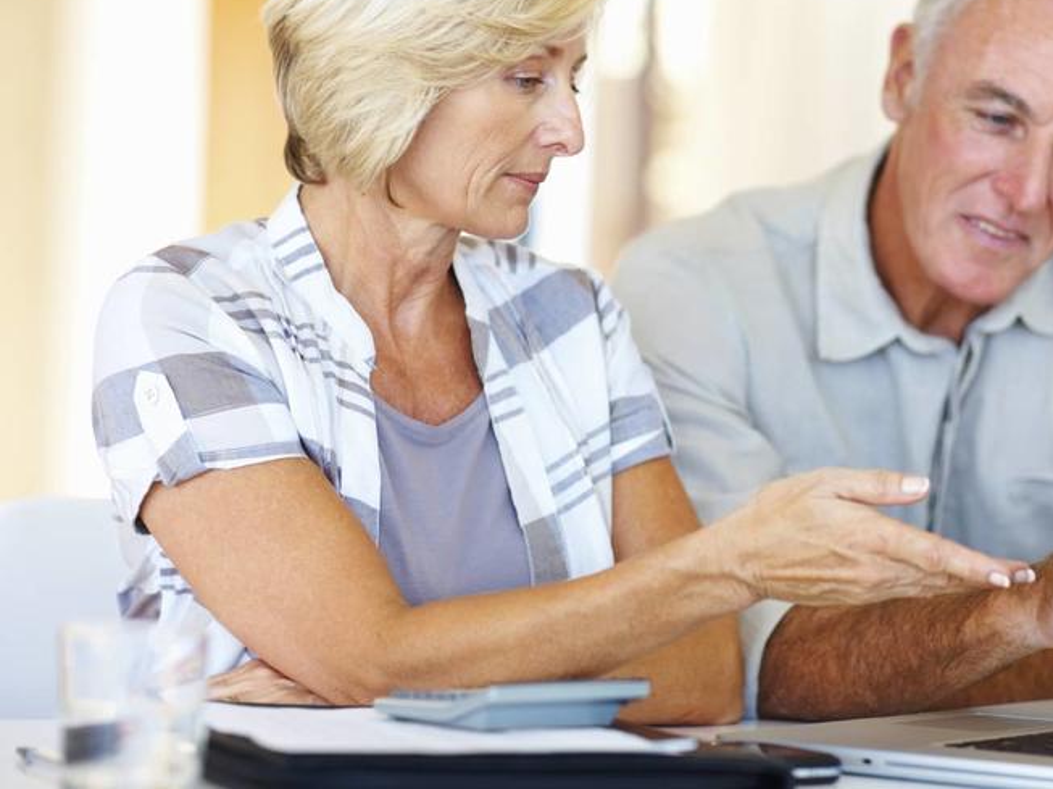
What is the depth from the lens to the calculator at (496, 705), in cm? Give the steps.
Opposite edges: (373, 707), (647, 697)
Actual span across the view ≈ 13.5 cm
Span in pixels = √((647 − 373)² + (707 − 697)²) = 274 px
Focal length ≈ 3370 px
Distance = focal length × actual span ÷ span in pixels = 3370 × 13.5 ÷ 274 = 166.0 cm
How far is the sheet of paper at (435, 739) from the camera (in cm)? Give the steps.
Opposite edges: (207, 727), (691, 739)
Actual span across the view ≈ 23.5 cm
Span in pixels = √((691 − 207)² + (739 − 727)²) = 484 px
Distance = focal length × actual span ÷ span in pixels = 3370 × 23.5 ÷ 484 = 163.6 cm
